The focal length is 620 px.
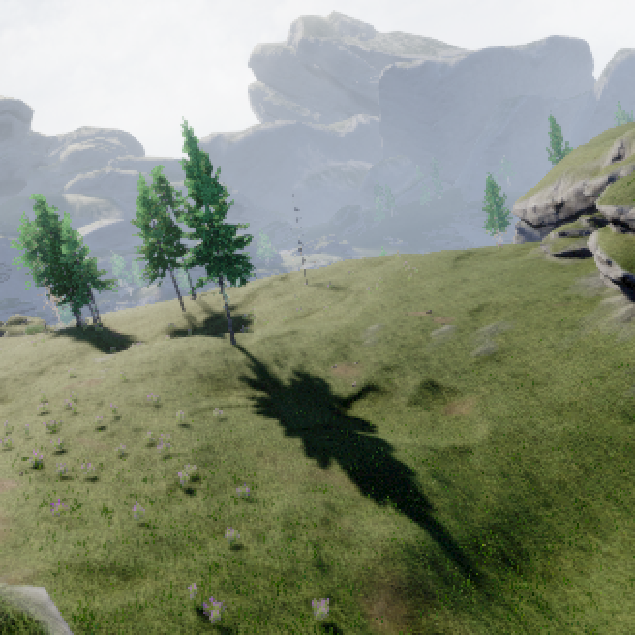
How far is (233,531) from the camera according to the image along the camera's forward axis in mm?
23052

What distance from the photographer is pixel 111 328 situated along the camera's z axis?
56635mm

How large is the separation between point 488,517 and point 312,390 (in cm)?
1298

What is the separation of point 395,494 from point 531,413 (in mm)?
8881

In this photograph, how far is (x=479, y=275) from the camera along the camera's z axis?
47.3 m

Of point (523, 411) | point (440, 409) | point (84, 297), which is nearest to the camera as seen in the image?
point (523, 411)

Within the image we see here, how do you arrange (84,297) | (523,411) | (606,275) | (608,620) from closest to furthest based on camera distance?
(608,620) < (523,411) < (606,275) < (84,297)

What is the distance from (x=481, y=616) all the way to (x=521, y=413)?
12.2 metres

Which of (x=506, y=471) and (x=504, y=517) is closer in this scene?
(x=504, y=517)

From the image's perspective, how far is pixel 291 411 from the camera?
3403cm

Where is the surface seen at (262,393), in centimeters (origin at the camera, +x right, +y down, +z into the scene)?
(-339, 440, 3663)

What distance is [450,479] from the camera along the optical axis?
92.1ft

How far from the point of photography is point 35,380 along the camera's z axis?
41422 millimetres

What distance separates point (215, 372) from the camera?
38853 mm

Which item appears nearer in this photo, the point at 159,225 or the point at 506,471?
the point at 506,471

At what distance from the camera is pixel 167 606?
18.6 meters

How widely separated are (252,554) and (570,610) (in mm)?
10671

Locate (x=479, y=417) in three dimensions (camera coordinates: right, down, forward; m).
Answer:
(7.89, 4.87, 32.38)

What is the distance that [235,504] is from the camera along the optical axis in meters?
24.9

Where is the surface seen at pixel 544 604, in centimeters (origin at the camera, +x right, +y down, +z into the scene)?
(751, 959, 2256)

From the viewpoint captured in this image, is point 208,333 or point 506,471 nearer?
point 506,471

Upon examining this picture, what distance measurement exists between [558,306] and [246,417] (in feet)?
65.0

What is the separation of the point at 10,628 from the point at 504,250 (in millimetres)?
52860
